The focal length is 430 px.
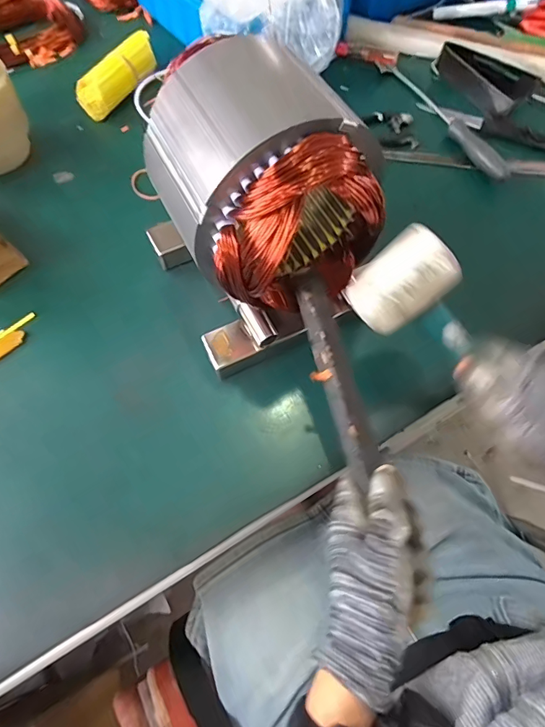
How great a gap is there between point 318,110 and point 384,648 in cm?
32.3

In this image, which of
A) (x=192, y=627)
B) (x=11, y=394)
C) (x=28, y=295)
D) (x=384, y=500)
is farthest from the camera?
(x=192, y=627)

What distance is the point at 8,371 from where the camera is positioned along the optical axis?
0.392m

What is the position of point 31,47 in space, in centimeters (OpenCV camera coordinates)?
(-33.5, -44.1, 59.7)

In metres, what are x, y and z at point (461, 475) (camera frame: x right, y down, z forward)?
(0.256, 0.152, 0.584)

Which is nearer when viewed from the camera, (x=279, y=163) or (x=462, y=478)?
(x=279, y=163)

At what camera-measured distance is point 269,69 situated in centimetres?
29.8

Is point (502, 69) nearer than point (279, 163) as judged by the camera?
No

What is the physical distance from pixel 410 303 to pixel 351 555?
17.3 centimetres

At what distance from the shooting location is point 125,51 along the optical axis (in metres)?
0.539

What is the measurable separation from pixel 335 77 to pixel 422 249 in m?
0.414

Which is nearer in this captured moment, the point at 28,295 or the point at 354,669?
the point at 354,669

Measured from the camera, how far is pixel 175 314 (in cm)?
44.6

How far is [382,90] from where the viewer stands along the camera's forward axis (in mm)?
560

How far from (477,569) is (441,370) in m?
0.218

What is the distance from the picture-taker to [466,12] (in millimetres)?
613

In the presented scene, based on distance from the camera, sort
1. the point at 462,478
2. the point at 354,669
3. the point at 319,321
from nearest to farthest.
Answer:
the point at 354,669, the point at 319,321, the point at 462,478

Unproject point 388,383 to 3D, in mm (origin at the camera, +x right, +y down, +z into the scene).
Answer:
(105, 18, 387)

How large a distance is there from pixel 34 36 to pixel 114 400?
56.3 cm

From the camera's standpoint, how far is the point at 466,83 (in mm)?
549

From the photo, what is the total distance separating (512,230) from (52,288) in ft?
1.819

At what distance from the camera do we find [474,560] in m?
0.444

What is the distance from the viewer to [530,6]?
1.967ft
